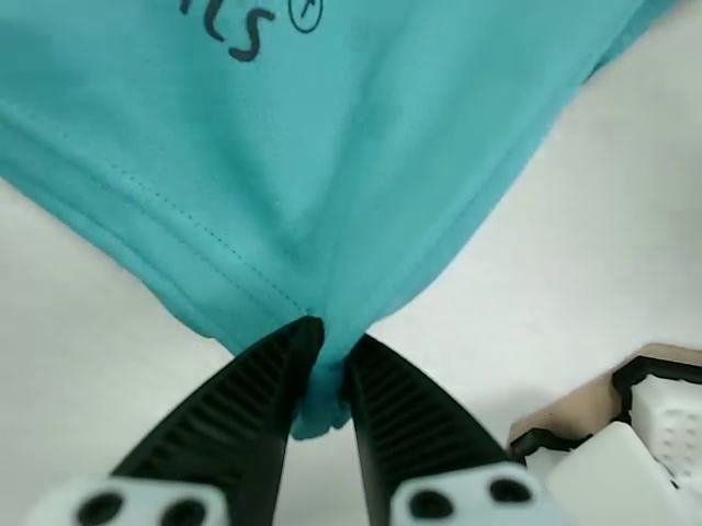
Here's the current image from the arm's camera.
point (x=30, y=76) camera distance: 6 inches
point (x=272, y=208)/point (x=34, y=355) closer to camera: Point (x=272, y=208)
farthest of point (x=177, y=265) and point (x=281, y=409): Point (x=177, y=265)
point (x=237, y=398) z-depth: 4 inches
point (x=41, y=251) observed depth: 7 inches
